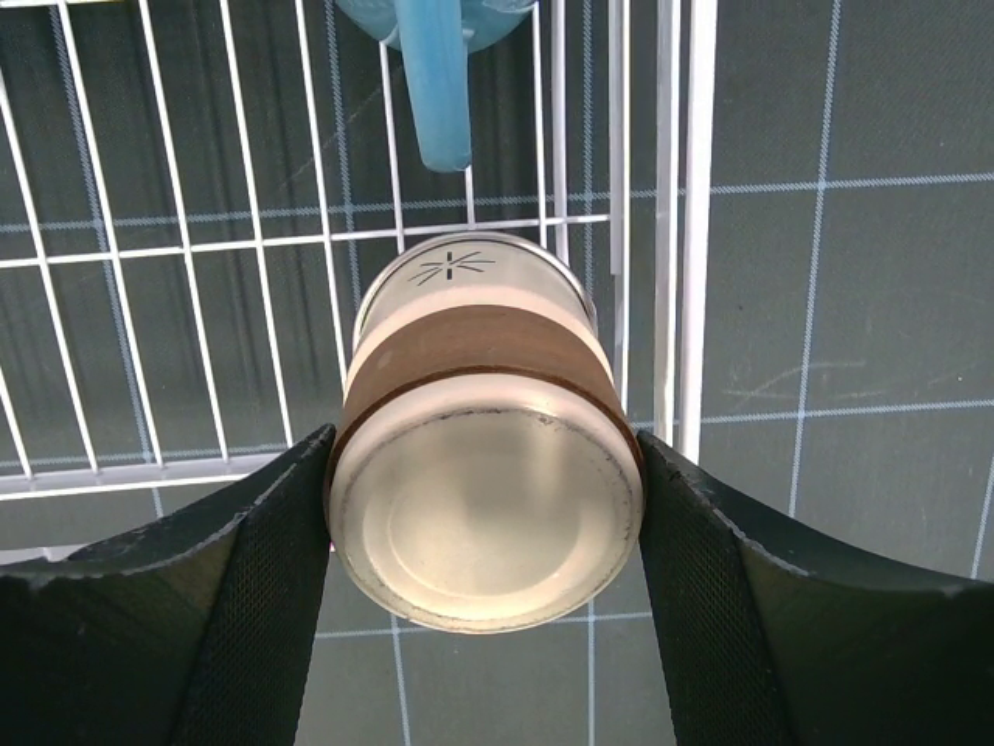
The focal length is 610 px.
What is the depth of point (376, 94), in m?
0.252
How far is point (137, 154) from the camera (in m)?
0.255
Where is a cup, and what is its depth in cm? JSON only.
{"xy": [485, 496], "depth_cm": 11.9}
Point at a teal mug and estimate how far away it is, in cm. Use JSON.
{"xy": [432, 31], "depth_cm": 14.1}
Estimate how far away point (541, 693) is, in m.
0.335
